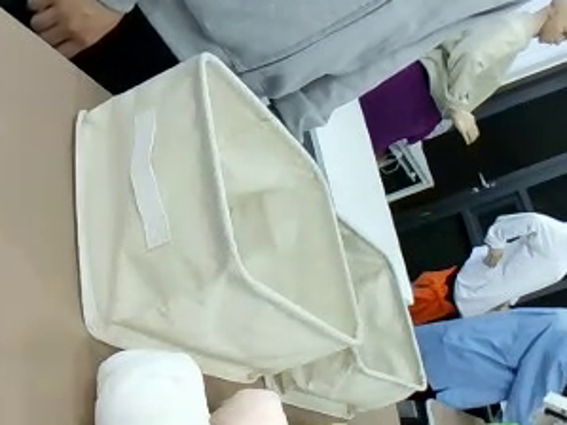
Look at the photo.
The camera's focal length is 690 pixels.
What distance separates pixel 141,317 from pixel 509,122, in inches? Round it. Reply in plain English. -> A string stretched from pixel 141,317 to pixel 509,122 would measure 180in.
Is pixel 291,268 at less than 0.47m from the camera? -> No.
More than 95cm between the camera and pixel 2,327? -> No.
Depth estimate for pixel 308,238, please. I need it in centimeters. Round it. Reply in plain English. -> The range from the camera to pixel 308,238 is 77cm.
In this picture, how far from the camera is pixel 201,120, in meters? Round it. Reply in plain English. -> The camera sees pixel 201,120 at a depth of 0.53m.
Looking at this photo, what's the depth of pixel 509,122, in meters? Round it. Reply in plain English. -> The depth of pixel 509,122 is 4.69m.
